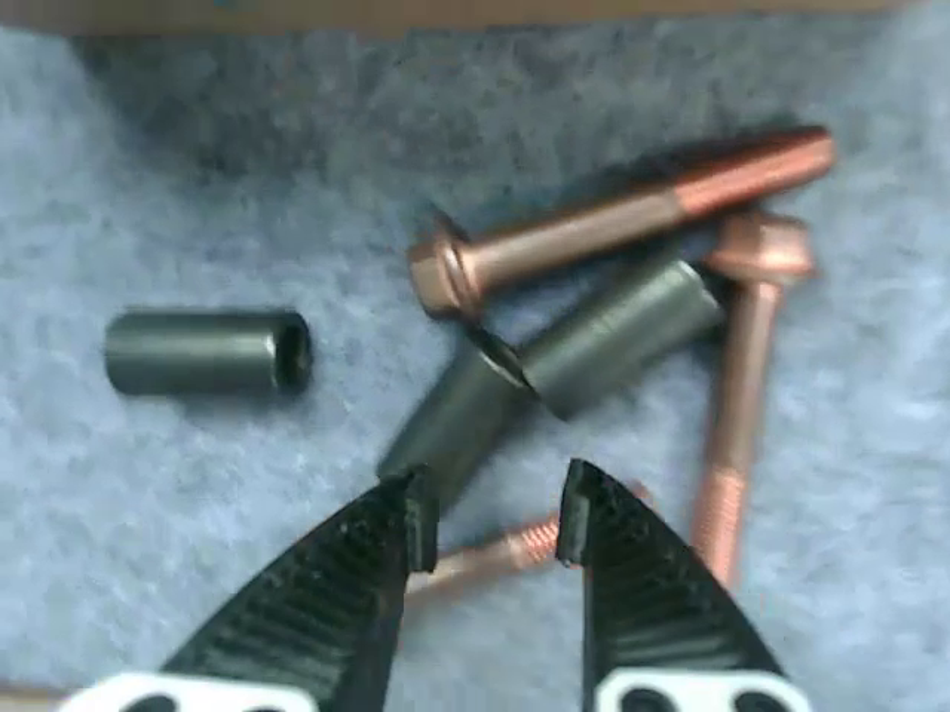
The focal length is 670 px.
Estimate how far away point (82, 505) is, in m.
0.154
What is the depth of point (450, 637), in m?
0.154
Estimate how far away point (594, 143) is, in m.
0.121
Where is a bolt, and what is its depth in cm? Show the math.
Position in the image: (456, 270)
Opposite edges: (415, 288), (809, 127)
Span in pixels = sqrt((809 - 415)^2 + (288 - 127)^2) = 426 px
Real span ≈ 7.3 cm
Distance from the camera = focal length * real span / span in pixels = 670 * 7.3 / 426 = 11.5 cm
